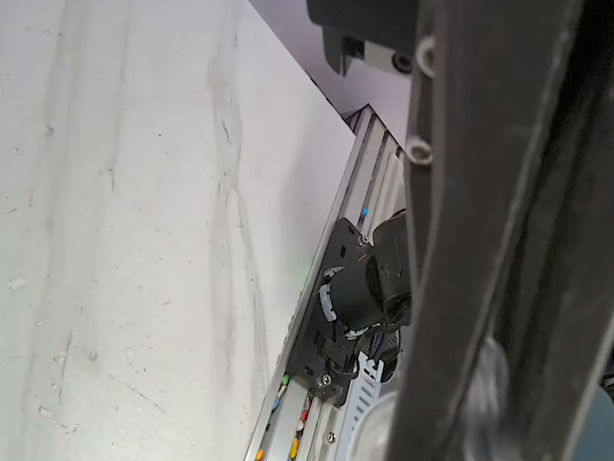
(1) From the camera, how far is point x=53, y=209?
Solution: Roughly 0.378 m.
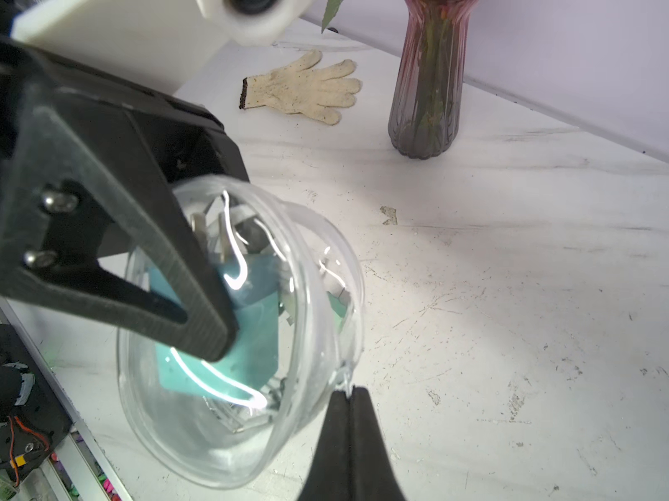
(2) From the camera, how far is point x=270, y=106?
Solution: Roughly 0.516 m.
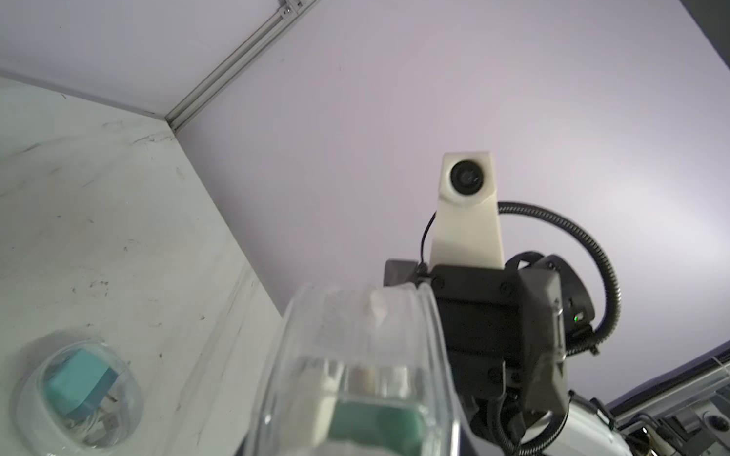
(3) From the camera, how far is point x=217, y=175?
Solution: Roughly 0.781 m.
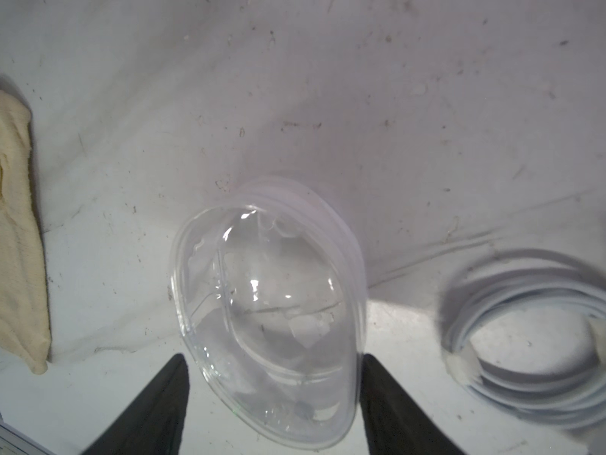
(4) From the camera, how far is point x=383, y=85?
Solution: Roughly 0.094 m.
